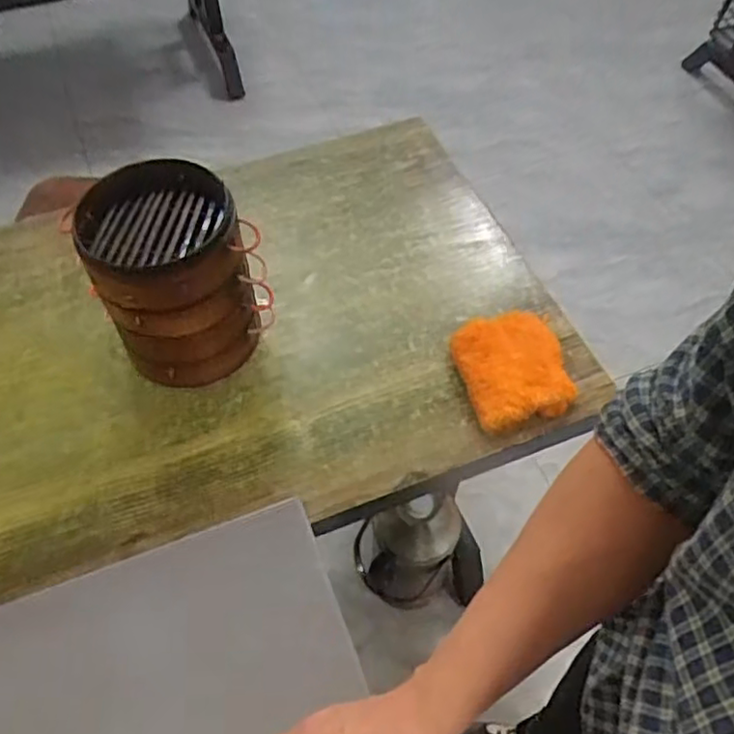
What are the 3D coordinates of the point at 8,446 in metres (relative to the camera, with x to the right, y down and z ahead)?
(-0.418, 0.093, 0.783)

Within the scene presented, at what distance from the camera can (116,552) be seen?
709 mm

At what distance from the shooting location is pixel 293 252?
3.143ft

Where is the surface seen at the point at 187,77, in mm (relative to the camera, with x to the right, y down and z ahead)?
(-605, -976, 2268)

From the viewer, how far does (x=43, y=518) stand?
2.395ft

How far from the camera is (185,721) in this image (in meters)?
0.62

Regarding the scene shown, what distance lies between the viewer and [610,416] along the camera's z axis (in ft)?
1.43

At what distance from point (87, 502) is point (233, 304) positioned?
272 millimetres

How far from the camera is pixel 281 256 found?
945 millimetres

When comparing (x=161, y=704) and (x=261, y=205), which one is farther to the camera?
(x=261, y=205)

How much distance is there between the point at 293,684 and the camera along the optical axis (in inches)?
24.66

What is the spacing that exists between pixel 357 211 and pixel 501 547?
86.0 centimetres

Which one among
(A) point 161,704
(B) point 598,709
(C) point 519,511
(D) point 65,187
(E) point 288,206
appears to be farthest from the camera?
(C) point 519,511

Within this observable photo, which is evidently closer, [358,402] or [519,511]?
[358,402]

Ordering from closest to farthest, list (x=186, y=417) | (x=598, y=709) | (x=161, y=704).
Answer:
1. (x=598, y=709)
2. (x=161, y=704)
3. (x=186, y=417)

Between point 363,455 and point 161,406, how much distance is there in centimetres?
25.1

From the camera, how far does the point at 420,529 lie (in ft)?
3.66

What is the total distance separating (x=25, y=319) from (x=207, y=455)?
333mm

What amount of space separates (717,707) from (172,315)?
60.1 cm

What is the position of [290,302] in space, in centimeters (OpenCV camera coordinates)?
(-10.5, -8.8, 91.9)

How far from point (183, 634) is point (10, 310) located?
524 mm

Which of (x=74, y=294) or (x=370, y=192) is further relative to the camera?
(x=370, y=192)

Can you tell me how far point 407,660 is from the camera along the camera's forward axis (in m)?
1.33
